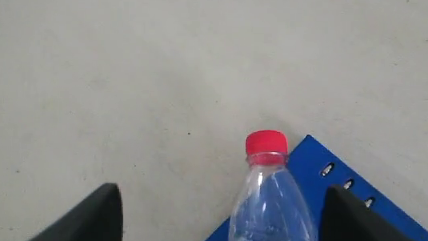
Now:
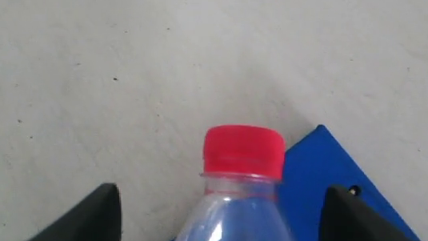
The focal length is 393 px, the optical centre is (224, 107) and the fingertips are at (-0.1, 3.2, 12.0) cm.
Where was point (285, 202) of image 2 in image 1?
[294, 173]
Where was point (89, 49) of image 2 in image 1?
[171, 120]
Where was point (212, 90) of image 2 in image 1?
[245, 129]
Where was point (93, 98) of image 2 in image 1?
[177, 146]
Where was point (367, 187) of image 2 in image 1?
[339, 163]
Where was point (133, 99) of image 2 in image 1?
[200, 143]
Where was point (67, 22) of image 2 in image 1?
[156, 107]
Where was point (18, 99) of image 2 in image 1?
[133, 154]
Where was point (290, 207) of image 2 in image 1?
[297, 179]
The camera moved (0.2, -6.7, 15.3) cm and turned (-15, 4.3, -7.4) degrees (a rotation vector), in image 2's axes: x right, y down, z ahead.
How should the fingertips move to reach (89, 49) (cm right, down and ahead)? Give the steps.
Same point in image 1: (171, 120)
Lens distortion: small
With the camera's turn undone = (171, 120) rotated by (15, -4.3, 7.4) degrees = (144, 6)
Shift in x = 144 - 89 = 55 px
Pixels from centre = 144 - 224 = -80 px
Depth = (focal length × move right - pixels from centre × move ahead) / shift = (393 × 0.2 - (-80) × 15.3) / 55 = (78.6 - (-1224)) / 55 = 1302.6 / 55 = 23.7 cm
Right of the camera = (x - centre x) × depth / focal length = (89 - 224) × 23.7 / 393 = -8.1 cm
Down from the camera = (y - centre y) × depth / focal length = (49 - 107) × 23.7 / 393 = -3.5 cm
From the fingertips = (right, down, depth) - fingertips = (-8.1, -3.5, 23.7) - (-0.1, 3.2, 12.0) = (-8.0, -6.7, 11.7) cm
Would closing now pinch that exact spot? no
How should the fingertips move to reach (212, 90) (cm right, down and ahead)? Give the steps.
Same point in image 1: (245, 129)
Lens distortion: small
With the camera's turn undone = (245, 129) rotated by (15, -4.3, 7.4) degrees = (219, 26)
Shift in y = 26 - 90 = -64 px
Pixels from centre = 26 - 107 = -81 px
Depth = (focal length × move down - pixels from centre × move ahead) / shift = (393 × (-6.7) - (-81) × 15.3) / (-64) = (-2633.1 - (-1239.3)) / (-64) = -1393.8 / (-64) = 21.8 cm
Right of the camera = (x - centre x) × depth / focal length = (212 - 224) × 21.8 / 393 = -0.7 cm
Down from the camera = (y - centre y) × depth / focal length = (90 - 107) × 21.8 / 393 = -0.9 cm
From the fingertips = (right, down, depth) - fingertips = (-0.7, -0.9, 21.8) - (-0.1, 3.2, 12.0) = (-0.6, -4.1, 9.8) cm
Would closing now pinch that exact spot? no
